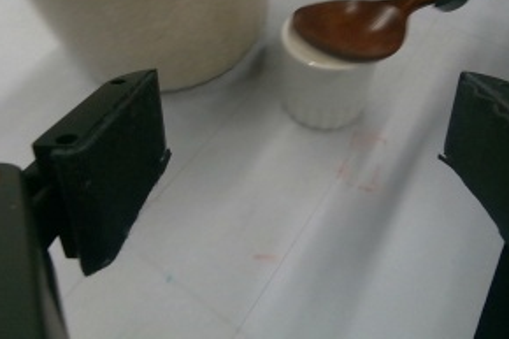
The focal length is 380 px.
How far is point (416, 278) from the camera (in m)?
0.222
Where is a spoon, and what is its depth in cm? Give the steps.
Position in the image: (353, 28)
Edge pixels: (363, 0), (370, 60)
Apparent size = sqrt((370 - 363)^2 + (60 - 0)^2) = 60 px
Actual size: about 3.4 cm
Distance = focal length * actual size / apparent size = 380 * 3.4 / 60 = 21.5 cm
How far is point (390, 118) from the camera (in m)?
0.289
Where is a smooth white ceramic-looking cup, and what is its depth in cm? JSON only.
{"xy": [325, 81], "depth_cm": 23.3}
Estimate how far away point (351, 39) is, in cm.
21.6
